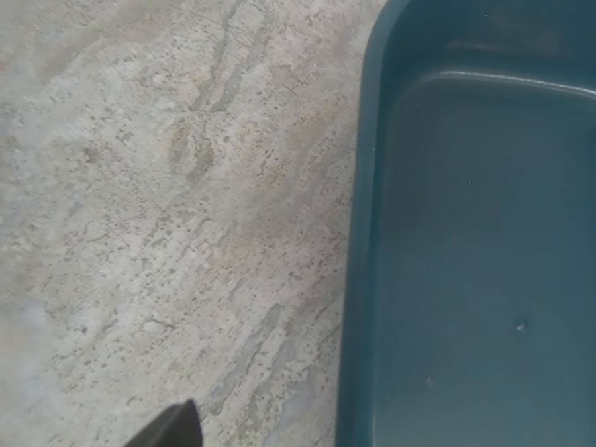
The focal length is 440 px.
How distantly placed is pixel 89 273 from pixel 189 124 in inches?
2.56

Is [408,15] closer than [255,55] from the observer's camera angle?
Yes

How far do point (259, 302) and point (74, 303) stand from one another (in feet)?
0.221

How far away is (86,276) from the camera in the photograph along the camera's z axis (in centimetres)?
19.8

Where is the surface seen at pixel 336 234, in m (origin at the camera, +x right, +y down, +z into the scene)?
(0.018, 0.004, 0.195)

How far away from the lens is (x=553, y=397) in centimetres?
17.9

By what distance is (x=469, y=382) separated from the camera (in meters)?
0.183

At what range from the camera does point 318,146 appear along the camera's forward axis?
0.199 metres

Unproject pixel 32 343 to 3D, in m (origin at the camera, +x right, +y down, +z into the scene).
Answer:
(-0.092, 0.039, 0.197)

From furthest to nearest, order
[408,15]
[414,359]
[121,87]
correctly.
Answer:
[121,87] > [414,359] > [408,15]

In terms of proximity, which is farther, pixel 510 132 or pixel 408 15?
pixel 510 132

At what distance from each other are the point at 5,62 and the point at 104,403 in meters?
0.132

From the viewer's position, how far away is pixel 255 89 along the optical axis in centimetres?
20.2

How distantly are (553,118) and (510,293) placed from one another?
0.262 feet

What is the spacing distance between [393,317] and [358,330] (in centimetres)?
6.4

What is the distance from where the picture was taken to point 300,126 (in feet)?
0.655

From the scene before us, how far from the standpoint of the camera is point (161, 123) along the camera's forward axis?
0.665 ft

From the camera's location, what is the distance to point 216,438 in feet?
0.625

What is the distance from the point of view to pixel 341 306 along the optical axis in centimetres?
19.2

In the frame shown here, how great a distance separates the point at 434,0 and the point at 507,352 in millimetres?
138

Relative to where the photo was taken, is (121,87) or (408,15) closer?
(408,15)

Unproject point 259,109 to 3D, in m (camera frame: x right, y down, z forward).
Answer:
(-0.015, -0.047, 0.201)

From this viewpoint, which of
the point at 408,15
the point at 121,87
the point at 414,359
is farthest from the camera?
the point at 121,87
